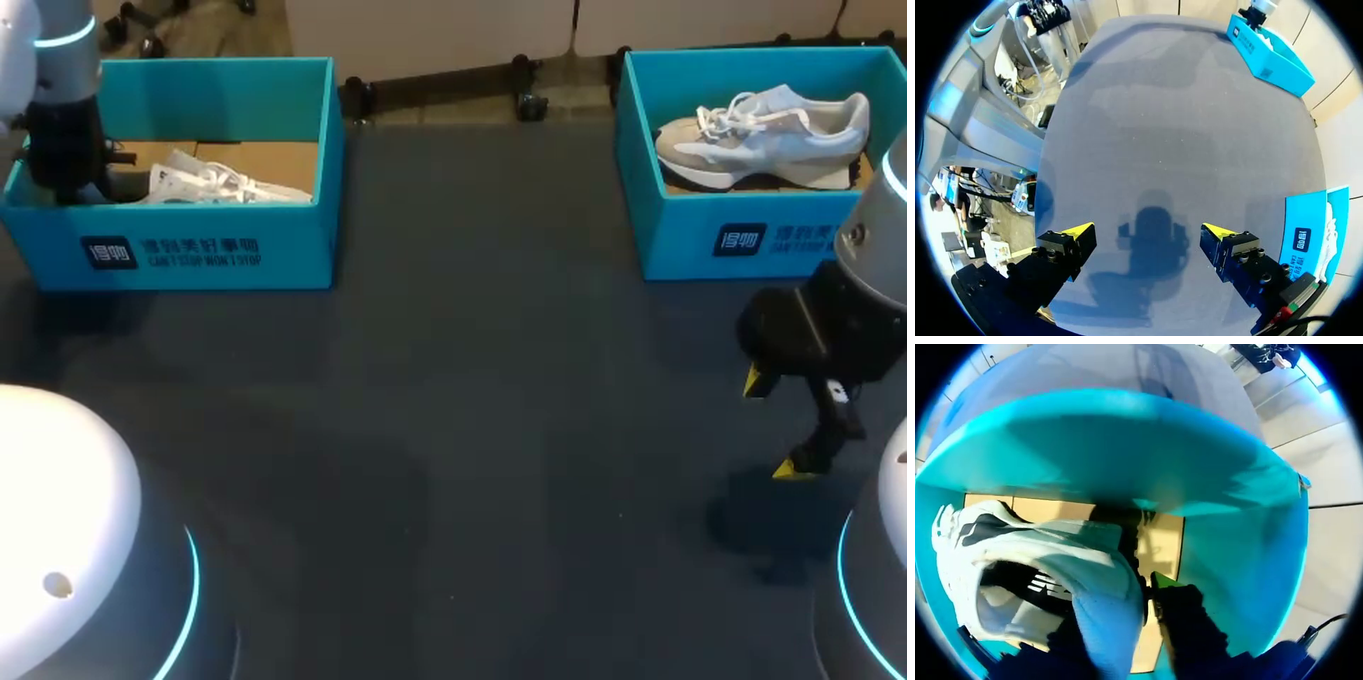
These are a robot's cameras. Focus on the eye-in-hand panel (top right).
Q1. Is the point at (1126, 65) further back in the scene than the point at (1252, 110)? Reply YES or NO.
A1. YES

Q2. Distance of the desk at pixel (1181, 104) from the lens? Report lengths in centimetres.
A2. 31.7

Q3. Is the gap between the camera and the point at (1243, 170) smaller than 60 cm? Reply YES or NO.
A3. YES

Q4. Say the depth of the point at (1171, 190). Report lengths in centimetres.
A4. 27.9

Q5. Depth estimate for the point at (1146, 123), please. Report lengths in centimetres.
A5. 31.1

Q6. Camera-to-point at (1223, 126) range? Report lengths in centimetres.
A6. 30.0

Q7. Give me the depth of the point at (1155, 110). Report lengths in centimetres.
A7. 31.7

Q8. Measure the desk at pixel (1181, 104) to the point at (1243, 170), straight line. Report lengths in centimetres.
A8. 20.7

